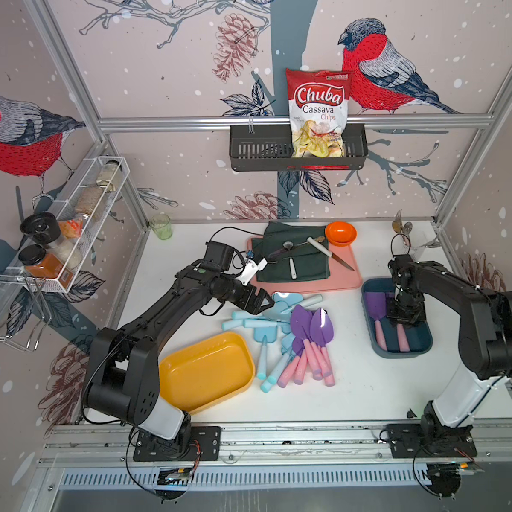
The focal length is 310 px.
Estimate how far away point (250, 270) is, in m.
0.795
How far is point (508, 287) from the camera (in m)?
0.928
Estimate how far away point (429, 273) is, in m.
0.671
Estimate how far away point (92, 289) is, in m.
0.956
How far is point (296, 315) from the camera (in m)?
0.929
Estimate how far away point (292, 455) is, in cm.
73.6
